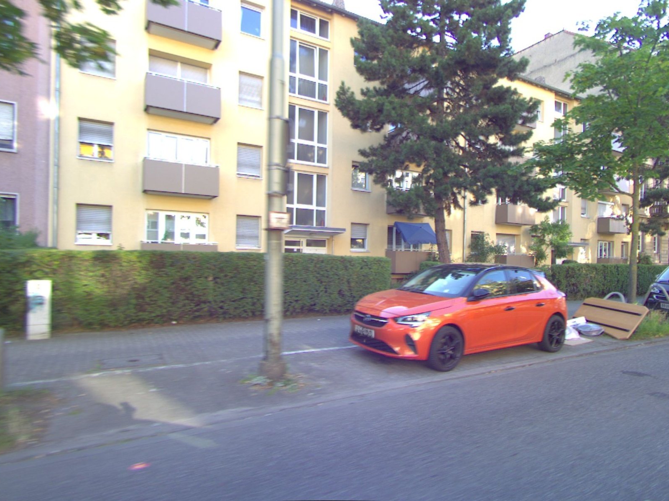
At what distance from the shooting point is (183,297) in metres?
8.35

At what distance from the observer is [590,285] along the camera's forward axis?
1602 cm

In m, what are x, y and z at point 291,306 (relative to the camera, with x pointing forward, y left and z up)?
(9.62, 1.01, -1.26)

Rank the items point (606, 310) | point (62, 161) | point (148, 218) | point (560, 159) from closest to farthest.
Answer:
point (606, 310) < point (560, 159) < point (62, 161) < point (148, 218)

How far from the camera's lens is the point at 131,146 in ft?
47.2

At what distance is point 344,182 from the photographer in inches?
742

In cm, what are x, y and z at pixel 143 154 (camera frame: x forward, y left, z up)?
(1384, 643, 311)

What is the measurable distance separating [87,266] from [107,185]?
7.80 metres

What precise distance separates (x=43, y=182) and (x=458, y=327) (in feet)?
44.9

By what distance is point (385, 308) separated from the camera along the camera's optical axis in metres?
5.86

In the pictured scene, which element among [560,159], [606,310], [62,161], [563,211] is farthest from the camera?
[563,211]

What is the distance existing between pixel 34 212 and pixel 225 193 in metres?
6.17

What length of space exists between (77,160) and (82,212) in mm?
1641

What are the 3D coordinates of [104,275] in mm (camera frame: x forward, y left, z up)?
(7638, 4293, -451)

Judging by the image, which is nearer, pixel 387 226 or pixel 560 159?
pixel 560 159

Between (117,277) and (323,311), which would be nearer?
(117,277)

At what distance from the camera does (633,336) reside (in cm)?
818

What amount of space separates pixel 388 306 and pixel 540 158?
7.83m

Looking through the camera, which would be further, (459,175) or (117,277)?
(459,175)

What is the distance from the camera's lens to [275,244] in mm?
5021

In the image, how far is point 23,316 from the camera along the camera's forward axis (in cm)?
764

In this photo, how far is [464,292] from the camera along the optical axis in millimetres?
6159

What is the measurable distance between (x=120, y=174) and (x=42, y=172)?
87.4 inches
